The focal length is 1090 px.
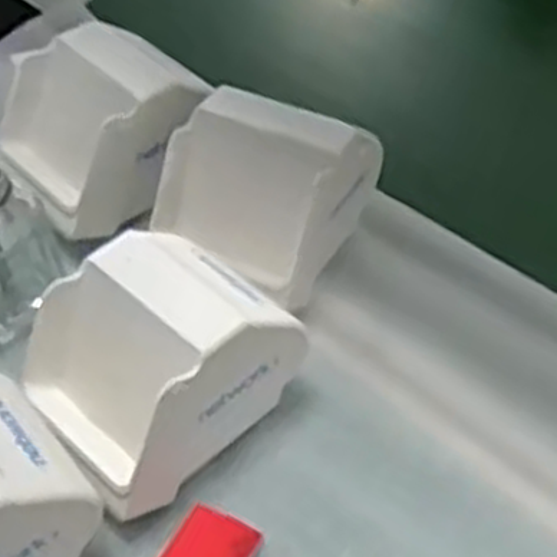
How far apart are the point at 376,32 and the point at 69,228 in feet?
1.313

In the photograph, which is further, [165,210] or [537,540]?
[165,210]

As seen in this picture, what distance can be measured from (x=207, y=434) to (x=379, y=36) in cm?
50.8

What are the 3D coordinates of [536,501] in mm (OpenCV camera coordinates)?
(124, 107, 521)

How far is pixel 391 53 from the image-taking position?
92.6 cm

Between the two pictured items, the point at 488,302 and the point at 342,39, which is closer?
the point at 488,302

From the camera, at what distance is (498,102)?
0.927 m

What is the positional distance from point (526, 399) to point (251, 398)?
0.144 meters

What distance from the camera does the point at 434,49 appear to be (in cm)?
92.4

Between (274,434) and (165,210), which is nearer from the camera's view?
(274,434)

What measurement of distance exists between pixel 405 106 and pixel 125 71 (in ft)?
1.187

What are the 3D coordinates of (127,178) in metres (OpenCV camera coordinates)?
(-0.088, -0.058, 0.636)

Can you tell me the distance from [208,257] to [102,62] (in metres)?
0.165

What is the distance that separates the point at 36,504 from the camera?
454 millimetres

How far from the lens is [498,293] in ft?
1.970

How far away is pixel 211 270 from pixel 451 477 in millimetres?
156

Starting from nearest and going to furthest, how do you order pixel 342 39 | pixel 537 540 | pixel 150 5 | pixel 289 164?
1. pixel 537 540
2. pixel 289 164
3. pixel 342 39
4. pixel 150 5

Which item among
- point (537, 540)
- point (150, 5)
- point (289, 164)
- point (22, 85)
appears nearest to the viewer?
point (537, 540)

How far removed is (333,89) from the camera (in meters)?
0.940

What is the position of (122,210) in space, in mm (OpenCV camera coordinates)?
(-91, -40, 645)

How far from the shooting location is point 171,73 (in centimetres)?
64.1

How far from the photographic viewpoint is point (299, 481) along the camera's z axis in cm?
53.6

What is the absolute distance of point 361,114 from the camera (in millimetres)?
940
